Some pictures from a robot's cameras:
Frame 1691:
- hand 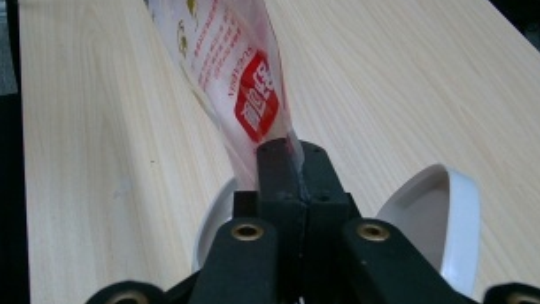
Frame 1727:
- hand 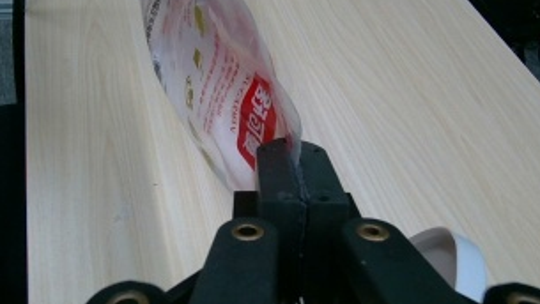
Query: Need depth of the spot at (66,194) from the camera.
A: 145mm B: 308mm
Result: B: 308mm
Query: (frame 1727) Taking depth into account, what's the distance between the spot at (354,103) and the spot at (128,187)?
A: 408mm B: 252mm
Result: B: 252mm
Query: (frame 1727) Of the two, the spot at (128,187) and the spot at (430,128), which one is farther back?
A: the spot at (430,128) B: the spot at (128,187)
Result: A: the spot at (430,128)
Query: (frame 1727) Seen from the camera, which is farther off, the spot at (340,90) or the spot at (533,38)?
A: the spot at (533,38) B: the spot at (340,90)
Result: A: the spot at (533,38)
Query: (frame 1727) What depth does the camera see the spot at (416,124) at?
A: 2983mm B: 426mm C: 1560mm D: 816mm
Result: B: 426mm
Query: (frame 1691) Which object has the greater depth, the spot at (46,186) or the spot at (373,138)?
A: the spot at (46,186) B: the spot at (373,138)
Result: B: the spot at (373,138)
